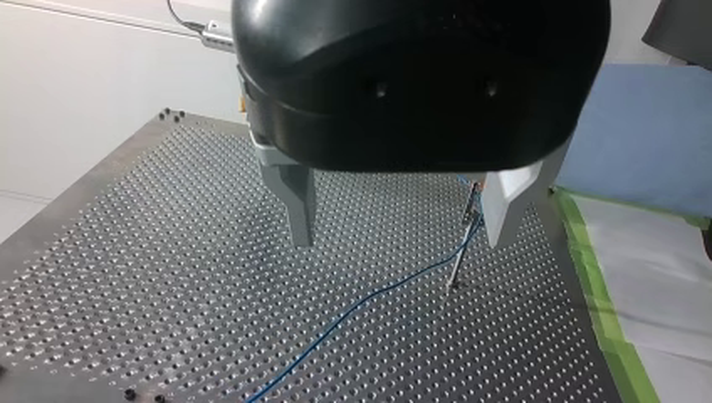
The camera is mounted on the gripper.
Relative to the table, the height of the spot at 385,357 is 0 mm.
